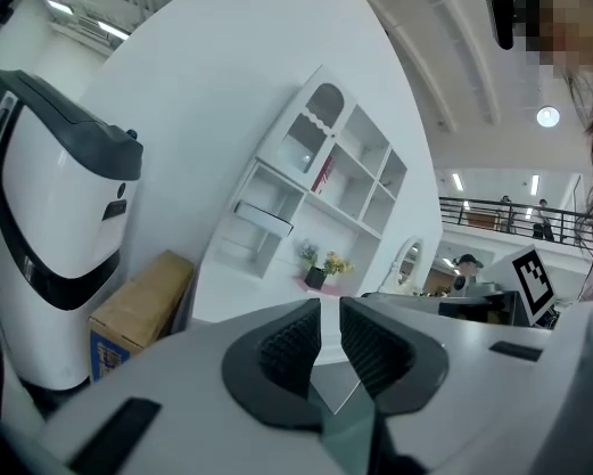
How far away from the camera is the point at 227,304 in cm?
54.1

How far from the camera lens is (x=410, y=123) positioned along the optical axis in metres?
1.383

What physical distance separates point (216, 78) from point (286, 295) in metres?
1.235

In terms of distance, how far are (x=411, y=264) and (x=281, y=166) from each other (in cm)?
205.5

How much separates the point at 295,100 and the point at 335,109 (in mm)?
260

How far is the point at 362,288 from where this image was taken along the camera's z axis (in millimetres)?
1198

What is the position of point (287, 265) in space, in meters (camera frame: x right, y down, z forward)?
(-0.062, 0.189, 1.143)

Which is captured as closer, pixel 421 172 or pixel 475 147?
pixel 421 172

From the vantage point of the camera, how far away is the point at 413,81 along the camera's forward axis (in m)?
2.717

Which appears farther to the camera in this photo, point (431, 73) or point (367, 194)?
point (431, 73)

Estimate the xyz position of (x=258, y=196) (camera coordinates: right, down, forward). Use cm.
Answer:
(-21.9, -23.2, 97.0)

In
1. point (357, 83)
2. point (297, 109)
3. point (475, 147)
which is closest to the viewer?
point (297, 109)

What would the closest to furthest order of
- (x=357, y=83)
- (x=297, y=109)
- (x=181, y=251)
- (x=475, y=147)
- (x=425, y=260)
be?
(x=297, y=109) → (x=181, y=251) → (x=357, y=83) → (x=425, y=260) → (x=475, y=147)

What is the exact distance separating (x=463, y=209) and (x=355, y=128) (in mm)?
4827

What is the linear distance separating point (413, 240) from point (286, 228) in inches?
66.00

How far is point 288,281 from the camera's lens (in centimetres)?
103.5

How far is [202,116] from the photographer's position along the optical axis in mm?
741

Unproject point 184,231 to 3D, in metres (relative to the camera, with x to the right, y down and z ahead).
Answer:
(-0.581, -0.019, 0.839)

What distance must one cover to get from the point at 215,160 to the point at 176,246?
0.491 metres

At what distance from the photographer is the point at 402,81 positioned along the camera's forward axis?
121.8cm

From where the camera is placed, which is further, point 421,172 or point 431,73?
point 431,73

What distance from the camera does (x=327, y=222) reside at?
120.7 centimetres

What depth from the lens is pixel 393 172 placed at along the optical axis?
1.184 m
